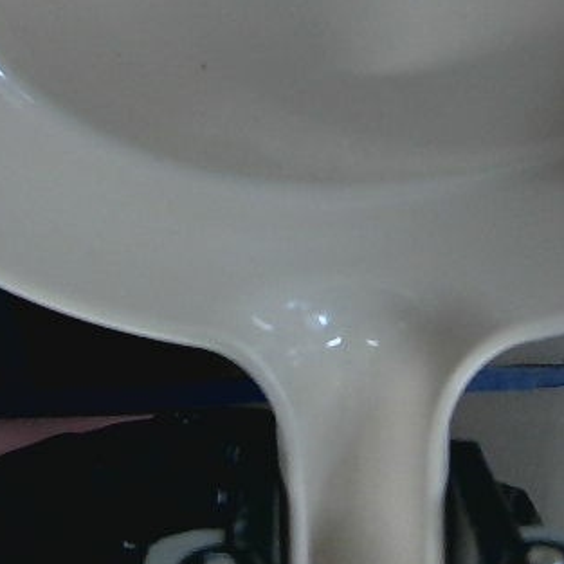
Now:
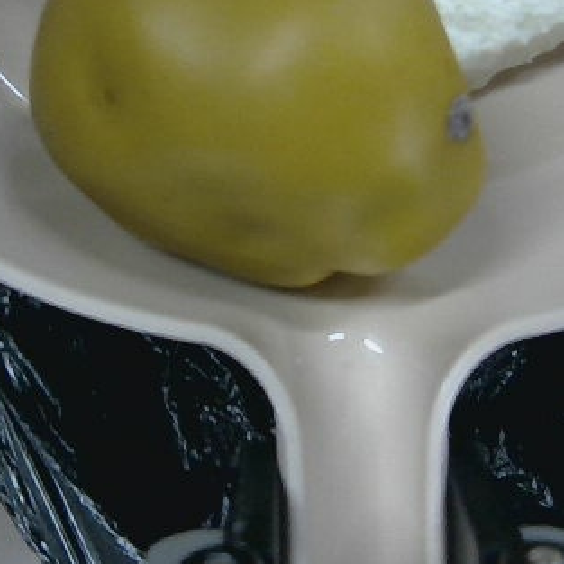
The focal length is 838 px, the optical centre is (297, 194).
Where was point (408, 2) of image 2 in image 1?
out of view
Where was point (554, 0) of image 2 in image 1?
out of view
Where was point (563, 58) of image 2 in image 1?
out of view
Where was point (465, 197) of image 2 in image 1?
out of view
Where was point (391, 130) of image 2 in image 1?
out of view
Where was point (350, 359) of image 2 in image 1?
moved
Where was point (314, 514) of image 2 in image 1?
moved
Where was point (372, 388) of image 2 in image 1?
moved
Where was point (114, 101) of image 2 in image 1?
out of view
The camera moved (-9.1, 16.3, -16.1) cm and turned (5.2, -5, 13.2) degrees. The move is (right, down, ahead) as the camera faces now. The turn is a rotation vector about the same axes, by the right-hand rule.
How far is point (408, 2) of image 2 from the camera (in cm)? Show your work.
Same point in image 1: out of view, so can't triangulate
Depth ~ 14.5 cm
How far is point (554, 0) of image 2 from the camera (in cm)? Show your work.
Same point in image 1: out of view, so can't triangulate
Depth ~ 17.8 cm
